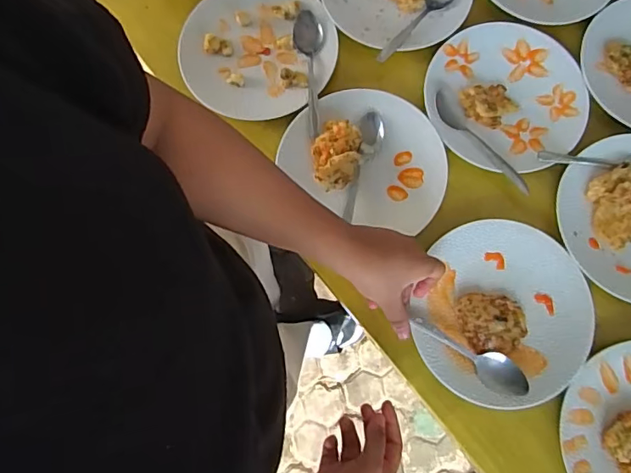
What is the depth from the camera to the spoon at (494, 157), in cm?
62.5
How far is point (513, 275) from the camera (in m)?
0.566
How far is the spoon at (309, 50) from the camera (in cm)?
64.7
